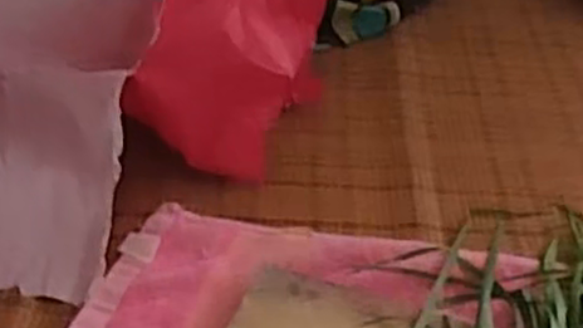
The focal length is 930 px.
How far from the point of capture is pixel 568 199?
0.70m

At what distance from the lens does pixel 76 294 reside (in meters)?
0.61

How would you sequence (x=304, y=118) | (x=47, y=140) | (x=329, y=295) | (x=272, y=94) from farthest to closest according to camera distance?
(x=304, y=118)
(x=272, y=94)
(x=47, y=140)
(x=329, y=295)

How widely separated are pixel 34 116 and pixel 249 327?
0.22m

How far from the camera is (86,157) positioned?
0.64m

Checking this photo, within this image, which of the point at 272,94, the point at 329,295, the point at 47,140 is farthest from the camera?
the point at 272,94

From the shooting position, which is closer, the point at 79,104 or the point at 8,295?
the point at 8,295

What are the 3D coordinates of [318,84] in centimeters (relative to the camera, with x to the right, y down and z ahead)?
(2.4, -7.1, 82.7)

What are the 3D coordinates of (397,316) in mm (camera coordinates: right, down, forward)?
(64, 92, 563)

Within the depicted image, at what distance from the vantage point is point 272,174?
0.72 m

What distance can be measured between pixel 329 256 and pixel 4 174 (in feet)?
0.75

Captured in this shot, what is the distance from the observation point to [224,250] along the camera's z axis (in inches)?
24.93

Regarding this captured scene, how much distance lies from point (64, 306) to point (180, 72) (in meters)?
0.18

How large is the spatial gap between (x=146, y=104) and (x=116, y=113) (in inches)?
0.93

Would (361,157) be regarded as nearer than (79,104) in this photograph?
No

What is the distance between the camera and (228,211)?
671 mm

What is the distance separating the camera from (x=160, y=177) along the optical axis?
2.315 ft

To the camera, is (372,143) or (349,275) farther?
(372,143)

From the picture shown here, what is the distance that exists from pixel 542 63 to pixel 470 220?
24.8 centimetres

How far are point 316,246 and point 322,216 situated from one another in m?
0.05

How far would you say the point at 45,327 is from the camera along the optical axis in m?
0.58

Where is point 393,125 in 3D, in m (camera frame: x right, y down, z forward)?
(0.085, -0.032, 0.774)

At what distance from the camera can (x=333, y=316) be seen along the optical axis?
56.3 centimetres
